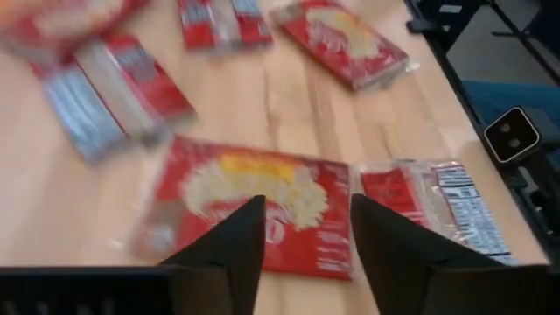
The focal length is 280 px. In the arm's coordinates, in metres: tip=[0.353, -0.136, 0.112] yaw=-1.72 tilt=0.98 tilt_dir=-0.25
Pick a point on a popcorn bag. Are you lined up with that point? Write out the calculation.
Popcorn bag: at (214, 175)
Going straight down, the gripper lands at: (271, 282)
Gap right in the image ≈ -0.054 m
Gap up in the image ≈ 0.087 m
Image right, in the arm's axes = (cos(yaw), sin(yaw)) = (cos(-1.72), sin(-1.72)) = (-0.149, -0.989)
Image up, in the arm's axes = (-sin(yaw), cos(yaw)) = (0.989, -0.149)
Move = gap right · image right + gap up · image up = -0.054 · (-0.149, -0.989) + 0.087 · (0.989, -0.149) = (0.094, 0.040) m
New position = tip + move = (0.353, -0.136) + (0.094, 0.040) = (0.447, -0.096) m
Length of the move = √(0.094² + 0.040²) = 0.102 m
Lined up (within 0.02 m)? 0.102 ≥ 0.02, so no
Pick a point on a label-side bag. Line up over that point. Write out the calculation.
Label-side bag: at (41, 36)
Going straight down, the gripper lands at: (271, 282)
Gap right in the image ≈ -0.253 m
Gap up in the image ≈ 0.231 m
Image right, in the arm's axes = (cos(yaw), sin(yaw)) = (cos(-1.72), sin(-1.72)) = (-0.149, -0.989)
Image up, in the arm's axes = (-sin(yaw), cos(yaw)) = (0.989, -0.149)
Move = gap right · image right + gap up · image up = -0.253 · (-0.149, -0.989) + 0.231 · (0.989, -0.149) = (0.266, 0.216) m
New position = tip + move = (0.353, -0.136) + (0.266, 0.216) = (0.619, 0.080) m
Length of the move = √(0.266² + 0.216²) = 0.343 m
Lined up already (within 0.02 m)? 0.343 ≥ 0.02, so no
